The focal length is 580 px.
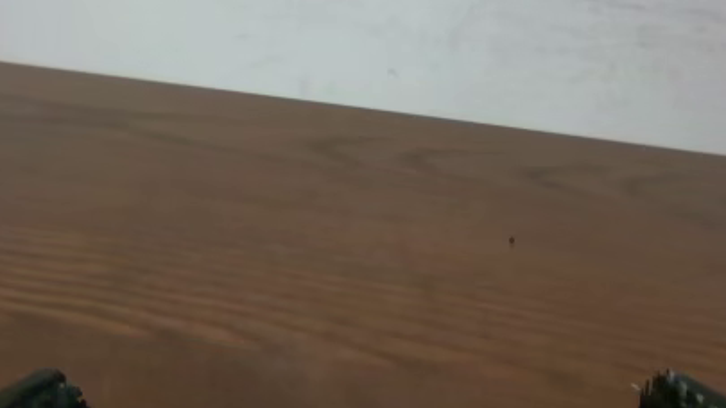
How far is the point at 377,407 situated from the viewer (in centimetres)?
29.0

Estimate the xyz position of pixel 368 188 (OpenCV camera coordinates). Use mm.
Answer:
(4, -12, 470)

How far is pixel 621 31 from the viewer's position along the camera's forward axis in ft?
1.84

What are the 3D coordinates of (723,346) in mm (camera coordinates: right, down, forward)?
(225, 89, 360)

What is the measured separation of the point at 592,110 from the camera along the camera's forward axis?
0.60 m

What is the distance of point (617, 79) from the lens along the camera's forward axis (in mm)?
588

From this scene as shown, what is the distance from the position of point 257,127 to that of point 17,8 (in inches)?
10.63

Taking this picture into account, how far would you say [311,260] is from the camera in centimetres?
38.2

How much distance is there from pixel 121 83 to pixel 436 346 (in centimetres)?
43.2

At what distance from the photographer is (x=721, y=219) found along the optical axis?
19.69 inches

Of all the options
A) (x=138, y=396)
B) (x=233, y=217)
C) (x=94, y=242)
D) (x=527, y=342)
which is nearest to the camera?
(x=138, y=396)

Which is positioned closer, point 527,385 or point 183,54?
point 527,385

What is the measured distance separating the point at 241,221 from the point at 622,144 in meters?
0.42

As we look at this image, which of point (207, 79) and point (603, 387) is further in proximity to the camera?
point (207, 79)

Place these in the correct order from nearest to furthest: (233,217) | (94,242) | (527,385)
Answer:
(527,385) → (94,242) → (233,217)

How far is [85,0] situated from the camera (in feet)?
1.83

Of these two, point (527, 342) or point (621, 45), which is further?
point (621, 45)

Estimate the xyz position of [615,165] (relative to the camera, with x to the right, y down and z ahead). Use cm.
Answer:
(24.6, -3.7, 56.5)

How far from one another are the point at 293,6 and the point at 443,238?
0.927 ft

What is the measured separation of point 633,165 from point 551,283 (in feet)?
0.80

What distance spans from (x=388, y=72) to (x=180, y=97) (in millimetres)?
208

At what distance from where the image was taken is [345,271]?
0.38 m

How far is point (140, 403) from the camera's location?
275 mm
